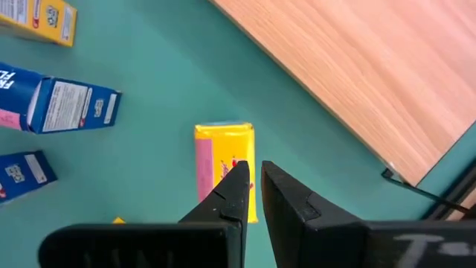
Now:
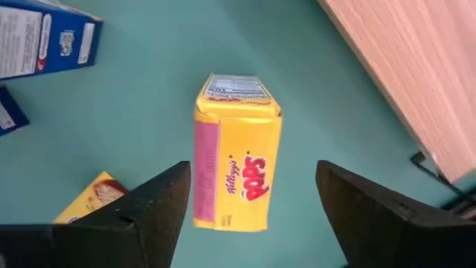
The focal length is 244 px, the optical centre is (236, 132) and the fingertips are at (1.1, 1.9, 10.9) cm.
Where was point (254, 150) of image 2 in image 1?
[237, 154]
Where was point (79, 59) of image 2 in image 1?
[104, 120]
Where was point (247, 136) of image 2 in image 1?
[231, 145]
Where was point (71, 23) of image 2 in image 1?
[103, 94]
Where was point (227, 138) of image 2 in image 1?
[218, 148]
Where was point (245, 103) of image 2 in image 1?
[228, 125]
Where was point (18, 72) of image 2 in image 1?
[69, 127]
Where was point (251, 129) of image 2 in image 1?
[233, 139]
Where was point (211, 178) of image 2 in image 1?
[210, 180]
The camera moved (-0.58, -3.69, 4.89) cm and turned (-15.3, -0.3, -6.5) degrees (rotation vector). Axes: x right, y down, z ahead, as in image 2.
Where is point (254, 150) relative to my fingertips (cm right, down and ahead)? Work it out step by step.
In image 1: (237, 154)
Lens distortion: small
With the camera's turn undone = (237, 154) rotated by (15.3, 0.3, 6.5) degrees = (240, 89)
Shift in y = 89 - 150 = -61 px
Pixels from centre = 89 - 132 = -43 px
Depth = (focal length * move down - pixels from centre * move ahead) / shift = (244 * (-3.69) - (-43) * 4.89) / (-61) = (-900.36 - (-210.27)) / (-61) = -690.09 / (-61) = 11.3 cm
Right of the camera = (x - centre x) * depth / focal length = (254 - 236) * 11.3 / 244 = 0.8 cm
Down from the camera = (y - centre y) * depth / focal length = (150 - 132) * 11.3 / 244 = 0.8 cm
Offset = (right, down, depth) - fingertips = (0.8, 0.8, 11.3) - (1.1, 1.9, 10.9) = (-0.3, -1.1, 0.4) cm
Between the fingers? maybe
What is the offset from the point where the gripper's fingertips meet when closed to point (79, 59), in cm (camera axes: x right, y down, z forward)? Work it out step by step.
In image 1: (104, 120)
Lens distortion: small
With the camera's turn undone = (104, 120) rotated by (15.3, 0.3, 6.5) degrees = (104, 36)
Shift in x = 104 - 79 = 25 px
Pixels from centre = 104 - 236 = -132 px
Depth = (focal length * move right - pixels from centre * move ahead) / shift = (244 * (-0.58) - (-132) * 4.89) / 25 = (-141.52 - (-645.48)) / 25 = 503.96 / 25 = 20.2 cm
Right of the camera ≈ -13.2 cm
Down from the camera ≈ -6.1 cm
Offset = (right, down, depth) - fingertips = (-13.2, -6.1, 20.2) - (1.1, 1.9, 10.9) = (-14.3, -8.0, 9.3) cm
Between the fingers? no
